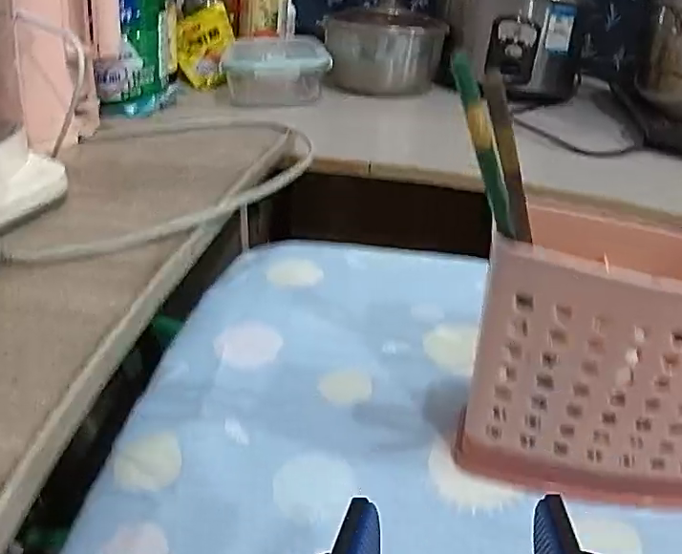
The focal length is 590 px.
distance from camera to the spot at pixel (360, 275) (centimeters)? Its depth is about 49.5 centimeters.
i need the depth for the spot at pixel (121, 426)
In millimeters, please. Estimated at 374 millimeters.
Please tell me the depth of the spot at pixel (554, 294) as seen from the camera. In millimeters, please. The camera is 245 millimeters from the spot at pixel (554, 294).
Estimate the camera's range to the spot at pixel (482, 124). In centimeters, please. Around 22.1 centimeters.
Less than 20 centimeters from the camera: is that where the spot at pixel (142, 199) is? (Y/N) N.
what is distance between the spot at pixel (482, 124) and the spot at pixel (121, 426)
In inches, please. Approximately 11.9 inches.
